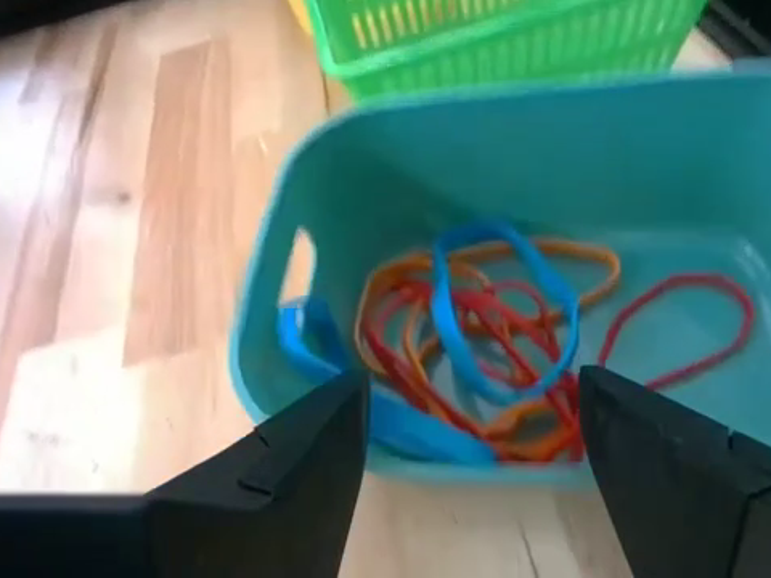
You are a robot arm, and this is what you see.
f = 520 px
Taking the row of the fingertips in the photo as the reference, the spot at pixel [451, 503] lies below it.
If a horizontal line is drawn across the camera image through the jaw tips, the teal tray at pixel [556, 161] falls above it.
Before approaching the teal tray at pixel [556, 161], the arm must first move 2.9 cm right and 3.9 cm up.
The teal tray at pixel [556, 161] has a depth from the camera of 16.0 cm.
